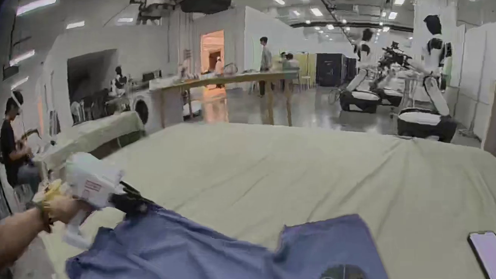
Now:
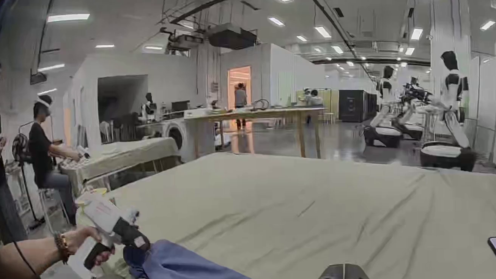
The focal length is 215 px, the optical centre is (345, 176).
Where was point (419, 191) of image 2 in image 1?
[391, 164]
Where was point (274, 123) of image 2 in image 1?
[249, 87]
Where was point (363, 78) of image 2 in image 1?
[343, 41]
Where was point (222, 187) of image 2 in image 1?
[169, 166]
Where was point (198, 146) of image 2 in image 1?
[165, 117]
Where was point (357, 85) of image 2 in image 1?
[336, 48]
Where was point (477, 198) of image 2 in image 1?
[457, 177]
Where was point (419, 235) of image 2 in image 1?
[381, 227]
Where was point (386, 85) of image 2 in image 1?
[365, 48]
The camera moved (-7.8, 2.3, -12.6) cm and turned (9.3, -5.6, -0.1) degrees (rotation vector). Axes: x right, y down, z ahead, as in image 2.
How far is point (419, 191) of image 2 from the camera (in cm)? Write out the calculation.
In image 1: (391, 164)
Lens distortion: small
Corrected for the turn = (391, 164) rotated by (-9.3, 5.6, 0.1) degrees = (414, 199)
Shift in y = 199 - 191 = 8 px, too small to triangulate
Depth: about 82.8 cm
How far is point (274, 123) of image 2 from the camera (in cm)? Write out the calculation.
In image 1: (249, 87)
Lens distortion: too large to triangulate
Depth: about 712.4 cm
